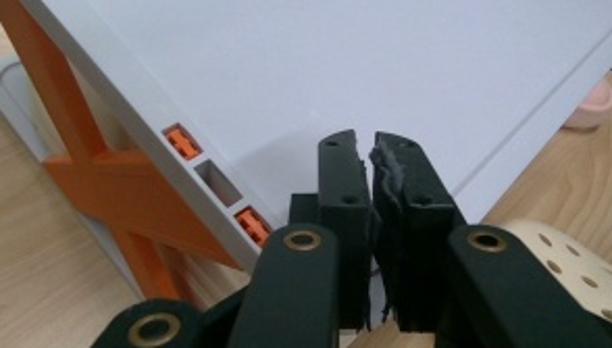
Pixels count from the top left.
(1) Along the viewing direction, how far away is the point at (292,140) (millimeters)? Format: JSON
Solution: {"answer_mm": 108}
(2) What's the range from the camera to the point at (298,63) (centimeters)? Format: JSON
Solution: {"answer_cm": 13.1}
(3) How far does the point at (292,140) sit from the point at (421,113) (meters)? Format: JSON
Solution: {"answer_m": 0.047}
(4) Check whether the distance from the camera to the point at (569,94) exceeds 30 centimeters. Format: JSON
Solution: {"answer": false}
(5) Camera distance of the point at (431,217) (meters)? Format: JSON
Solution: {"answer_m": 0.075}
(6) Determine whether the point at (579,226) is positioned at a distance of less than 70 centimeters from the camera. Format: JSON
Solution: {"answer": true}
